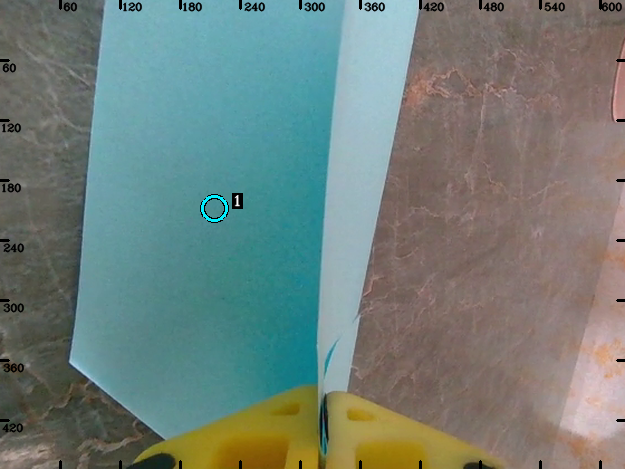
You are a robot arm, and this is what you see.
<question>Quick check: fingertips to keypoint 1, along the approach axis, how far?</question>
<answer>Close to 0.027 m.</answer>
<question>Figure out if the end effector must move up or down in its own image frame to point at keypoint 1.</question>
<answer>Up, in its own frame.</answer>
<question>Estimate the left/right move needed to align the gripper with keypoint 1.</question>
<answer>My estimate is 0.026 m left.</answer>
